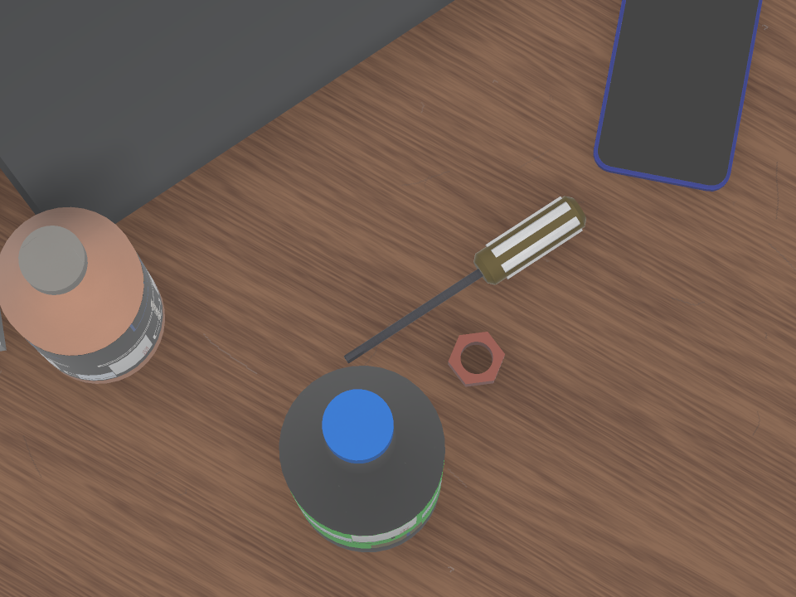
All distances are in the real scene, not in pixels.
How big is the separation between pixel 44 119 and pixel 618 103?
39.3 cm

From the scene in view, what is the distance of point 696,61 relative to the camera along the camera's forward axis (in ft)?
5.19

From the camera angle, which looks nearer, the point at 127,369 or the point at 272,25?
the point at 272,25

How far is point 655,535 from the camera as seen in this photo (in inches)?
61.26

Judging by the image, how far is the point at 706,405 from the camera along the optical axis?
156.5 cm

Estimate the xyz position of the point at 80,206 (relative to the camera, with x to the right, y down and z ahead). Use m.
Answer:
(-0.157, -0.046, 1.488)

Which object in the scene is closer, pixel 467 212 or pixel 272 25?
pixel 272 25

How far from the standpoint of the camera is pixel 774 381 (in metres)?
1.57

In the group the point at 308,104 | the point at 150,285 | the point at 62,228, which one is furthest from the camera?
the point at 308,104

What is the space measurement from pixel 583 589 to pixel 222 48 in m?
0.36

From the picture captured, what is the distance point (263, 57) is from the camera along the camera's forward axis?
4.725 feet

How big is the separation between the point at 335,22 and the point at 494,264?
16.7cm

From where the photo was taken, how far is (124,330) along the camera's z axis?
56.69 inches

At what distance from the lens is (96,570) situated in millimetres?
1555

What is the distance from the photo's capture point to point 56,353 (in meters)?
1.44

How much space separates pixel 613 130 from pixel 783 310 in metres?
0.13

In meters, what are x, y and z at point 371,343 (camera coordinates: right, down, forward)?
(-0.014, 0.023, 1.557)

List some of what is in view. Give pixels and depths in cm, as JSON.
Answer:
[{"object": "nut", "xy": [481, 341], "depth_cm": 155.6}]
